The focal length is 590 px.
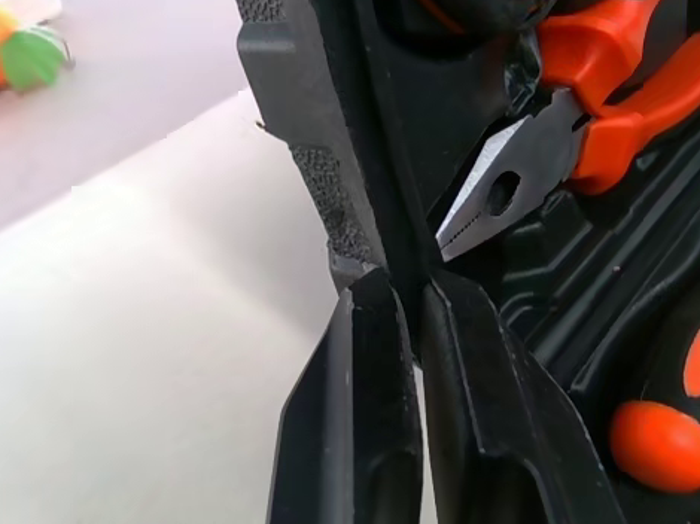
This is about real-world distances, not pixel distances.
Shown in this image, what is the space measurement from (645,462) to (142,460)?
0.393 ft

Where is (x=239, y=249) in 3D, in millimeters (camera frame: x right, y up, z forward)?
(-39, 4, 211)

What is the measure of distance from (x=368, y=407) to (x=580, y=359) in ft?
0.267

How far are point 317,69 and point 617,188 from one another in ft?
0.324

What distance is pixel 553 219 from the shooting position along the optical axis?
132 mm

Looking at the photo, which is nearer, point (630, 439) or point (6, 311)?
point (630, 439)

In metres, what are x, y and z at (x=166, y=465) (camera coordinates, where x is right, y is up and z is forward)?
(-0.048, -0.053, 0.154)

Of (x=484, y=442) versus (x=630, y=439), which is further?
(x=630, y=439)

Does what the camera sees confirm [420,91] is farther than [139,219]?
No

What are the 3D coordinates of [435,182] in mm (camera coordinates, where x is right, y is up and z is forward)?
(15, 14, 105)

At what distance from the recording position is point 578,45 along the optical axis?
0.121 meters

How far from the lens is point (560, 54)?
12.2 cm

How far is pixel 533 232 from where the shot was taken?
0.130 metres

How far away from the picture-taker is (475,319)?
82 millimetres

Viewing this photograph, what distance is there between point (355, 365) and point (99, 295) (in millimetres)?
158

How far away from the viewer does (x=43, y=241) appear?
22.7 cm

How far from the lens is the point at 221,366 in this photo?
175 mm

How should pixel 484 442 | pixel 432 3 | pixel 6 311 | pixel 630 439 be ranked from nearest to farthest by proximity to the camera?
1. pixel 484 442
2. pixel 432 3
3. pixel 630 439
4. pixel 6 311

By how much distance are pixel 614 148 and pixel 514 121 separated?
0.034m

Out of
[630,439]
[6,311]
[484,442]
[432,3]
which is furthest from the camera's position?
[6,311]

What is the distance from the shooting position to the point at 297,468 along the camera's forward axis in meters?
0.061

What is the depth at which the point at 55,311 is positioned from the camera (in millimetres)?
198

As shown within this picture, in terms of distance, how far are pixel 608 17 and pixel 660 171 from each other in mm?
53
